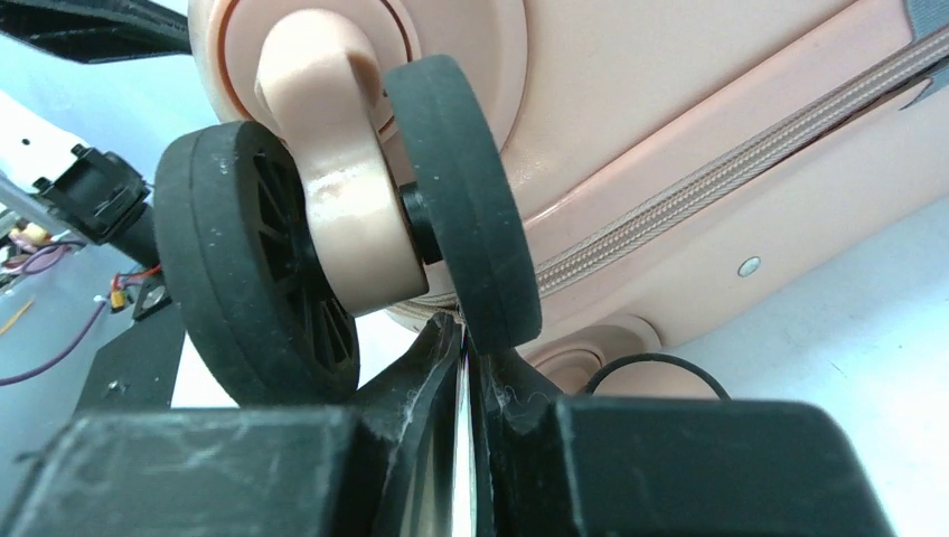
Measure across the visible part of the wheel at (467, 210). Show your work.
Real size ≈ 5.7 cm
Endpoints: (417, 61), (513, 347)
Size in the image = sqrt((513 - 417)^2 + (347 - 61)^2) = 302 px
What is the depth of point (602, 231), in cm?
16.7
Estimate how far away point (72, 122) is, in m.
0.725
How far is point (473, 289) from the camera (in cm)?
8.5
